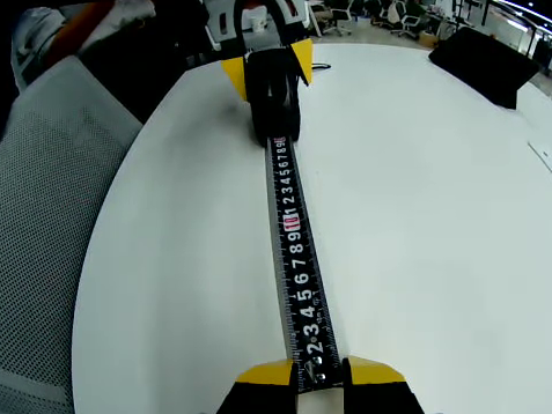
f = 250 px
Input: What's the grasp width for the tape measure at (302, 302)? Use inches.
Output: 1.0 inches
